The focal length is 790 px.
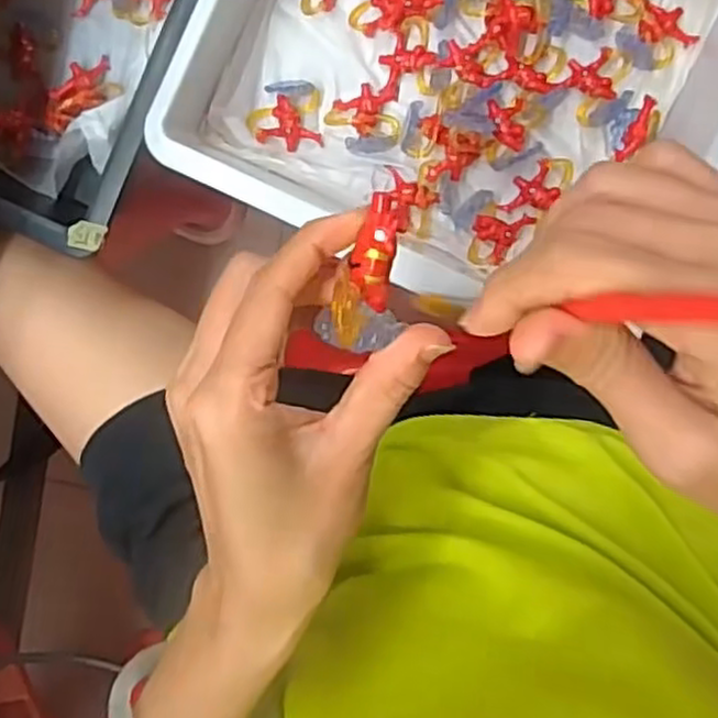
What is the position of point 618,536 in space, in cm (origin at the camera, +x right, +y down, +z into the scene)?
(12.6, 8.1, 41.8)

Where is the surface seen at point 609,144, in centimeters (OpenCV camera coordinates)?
(18.5, -16.3, 57.5)

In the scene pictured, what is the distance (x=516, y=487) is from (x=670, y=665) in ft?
0.421

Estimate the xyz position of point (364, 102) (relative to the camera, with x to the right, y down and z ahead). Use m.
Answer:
(0.004, -0.194, 0.567)

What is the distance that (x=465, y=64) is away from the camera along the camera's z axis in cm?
55.1

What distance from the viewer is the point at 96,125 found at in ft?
1.762

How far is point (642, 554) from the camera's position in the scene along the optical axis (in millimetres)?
414

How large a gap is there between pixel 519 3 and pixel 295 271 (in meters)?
0.398

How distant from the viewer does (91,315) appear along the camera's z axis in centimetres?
57.5

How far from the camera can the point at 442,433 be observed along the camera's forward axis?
450 mm

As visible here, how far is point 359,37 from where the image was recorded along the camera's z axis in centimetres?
57.0

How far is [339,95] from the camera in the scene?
57.8cm

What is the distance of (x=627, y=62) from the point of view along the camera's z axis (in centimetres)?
55.8

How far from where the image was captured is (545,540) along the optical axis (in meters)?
0.397
